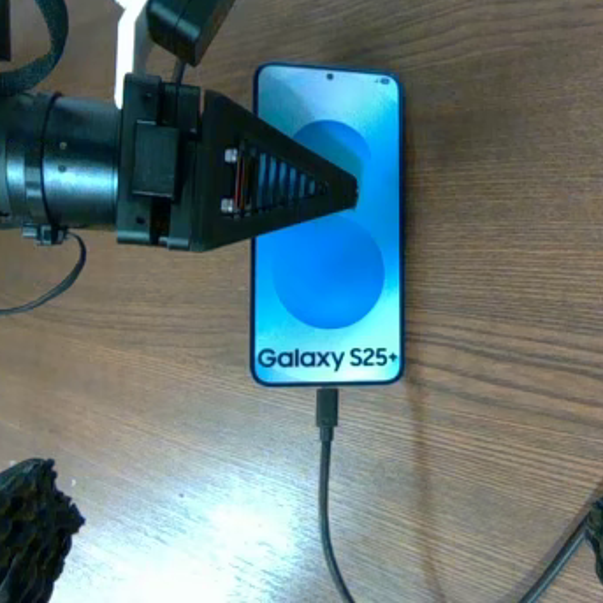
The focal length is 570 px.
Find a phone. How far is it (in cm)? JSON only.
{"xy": [329, 262], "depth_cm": 28.5}
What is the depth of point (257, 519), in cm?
34.4
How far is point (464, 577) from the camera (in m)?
0.263
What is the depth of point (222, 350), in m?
0.372
